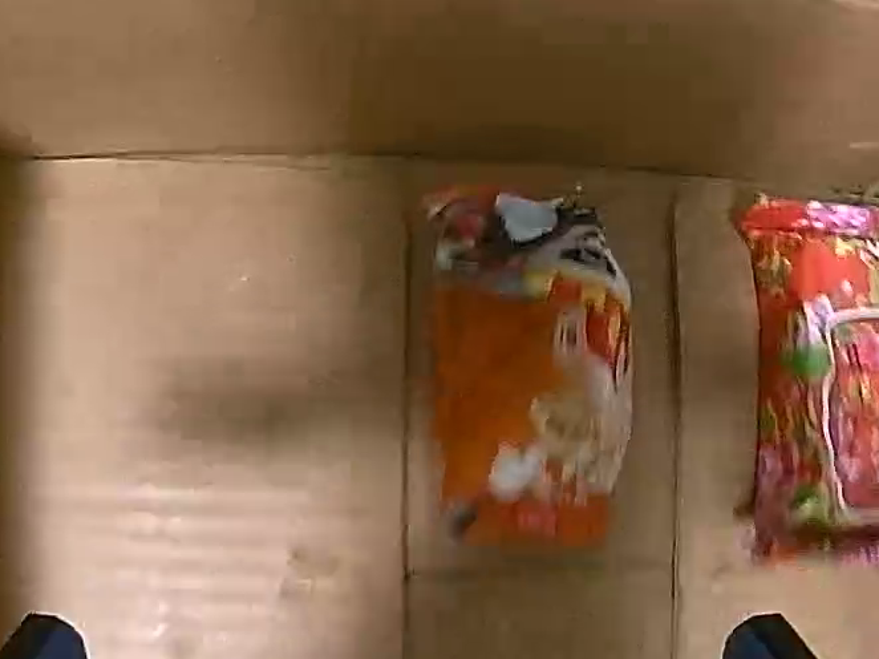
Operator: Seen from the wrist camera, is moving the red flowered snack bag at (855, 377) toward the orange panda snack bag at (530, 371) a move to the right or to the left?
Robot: Left
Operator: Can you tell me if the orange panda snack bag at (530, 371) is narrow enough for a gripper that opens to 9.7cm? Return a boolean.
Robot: True
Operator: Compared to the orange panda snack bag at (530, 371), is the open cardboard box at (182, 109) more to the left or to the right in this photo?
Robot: Left
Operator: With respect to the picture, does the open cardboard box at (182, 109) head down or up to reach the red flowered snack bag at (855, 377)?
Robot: Down
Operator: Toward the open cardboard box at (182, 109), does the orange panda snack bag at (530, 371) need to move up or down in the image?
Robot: Up
